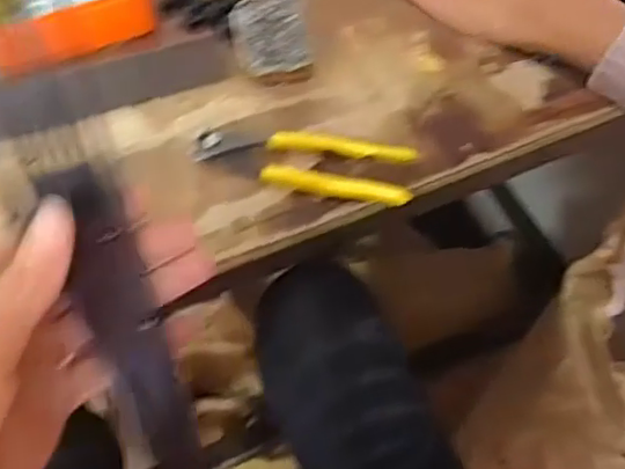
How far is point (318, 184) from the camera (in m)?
0.53
